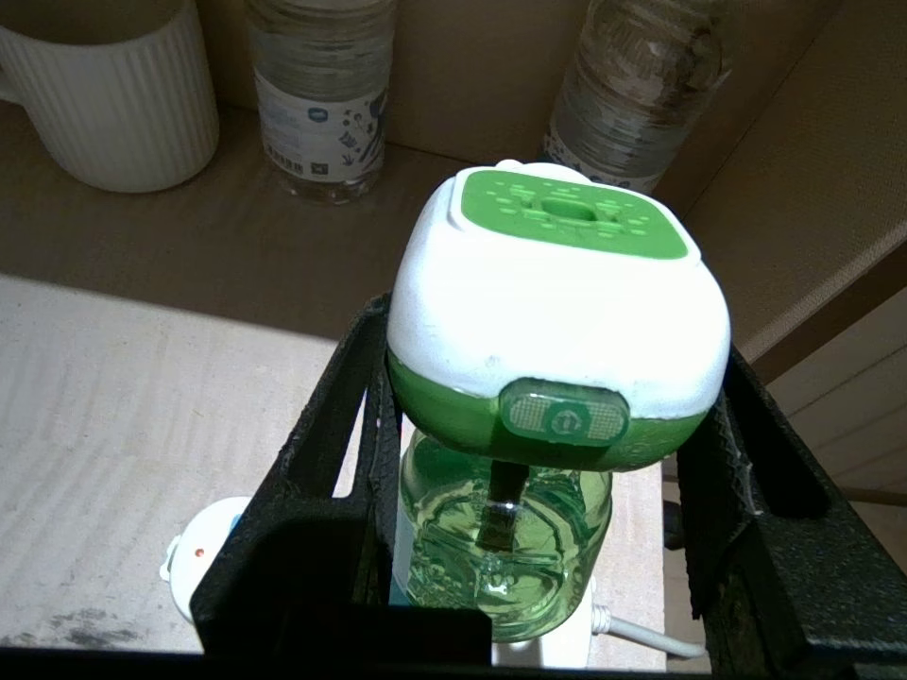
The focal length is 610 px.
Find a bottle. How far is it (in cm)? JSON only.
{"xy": [317, 39], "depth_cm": 26.4}
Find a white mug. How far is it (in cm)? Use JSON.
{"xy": [103, 72], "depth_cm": 27.0}
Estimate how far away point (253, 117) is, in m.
0.389
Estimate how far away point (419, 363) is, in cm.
7.6
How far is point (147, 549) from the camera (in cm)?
25.7
